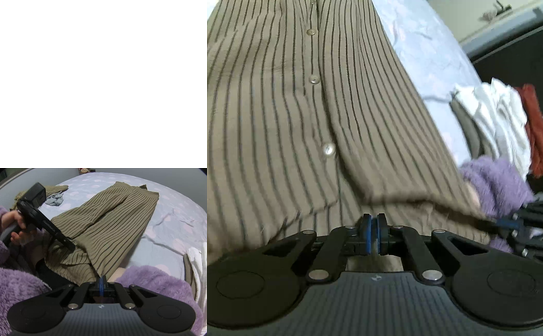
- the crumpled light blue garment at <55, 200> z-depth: 0.433 m.
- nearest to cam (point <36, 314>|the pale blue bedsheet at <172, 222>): Point <36, 314>.
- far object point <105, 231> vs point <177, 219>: Point <177, 219>.
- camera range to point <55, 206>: 0.426 m.
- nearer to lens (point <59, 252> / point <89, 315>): Point <89, 315>.
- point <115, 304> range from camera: 0.057 m.
